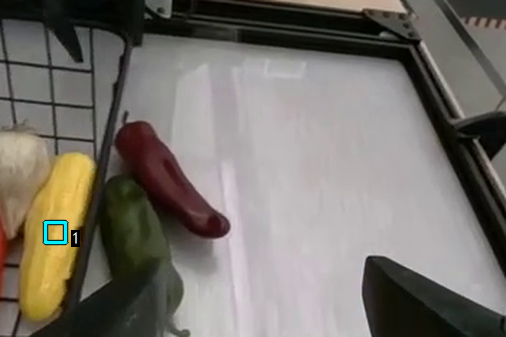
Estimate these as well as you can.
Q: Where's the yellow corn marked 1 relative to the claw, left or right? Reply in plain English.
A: Left, as far as I can tell.
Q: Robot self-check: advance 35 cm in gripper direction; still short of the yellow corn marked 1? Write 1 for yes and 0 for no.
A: 0
